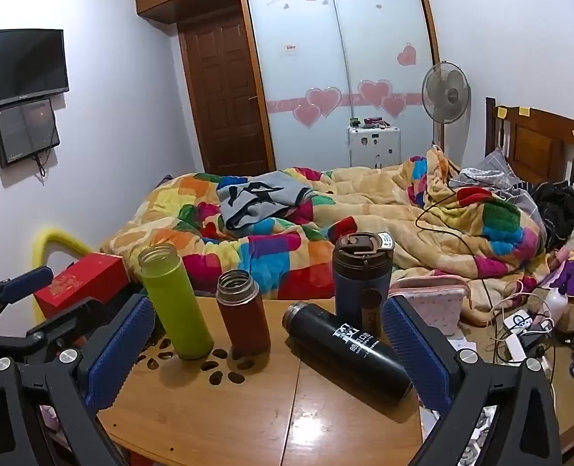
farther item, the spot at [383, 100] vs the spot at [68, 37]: spot at [383, 100]
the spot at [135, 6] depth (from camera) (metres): 1.54
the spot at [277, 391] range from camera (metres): 0.32
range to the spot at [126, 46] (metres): 1.57
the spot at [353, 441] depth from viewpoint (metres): 0.24
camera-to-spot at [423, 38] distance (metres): 1.60
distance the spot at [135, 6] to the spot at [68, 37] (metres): 1.02
